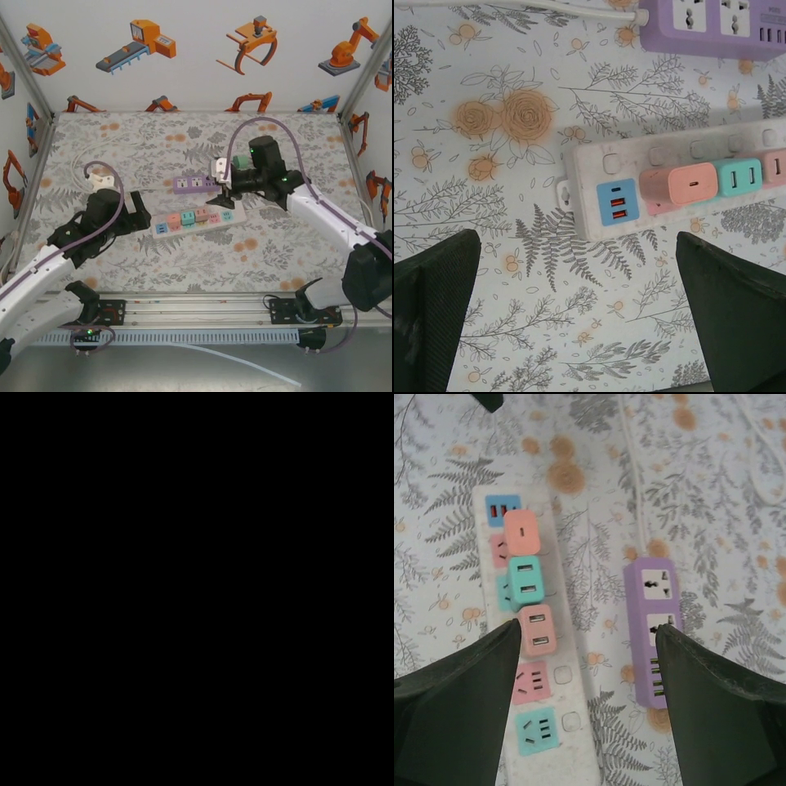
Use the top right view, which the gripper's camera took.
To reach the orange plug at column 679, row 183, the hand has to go right.
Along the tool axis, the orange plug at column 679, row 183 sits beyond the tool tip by 0.07m.
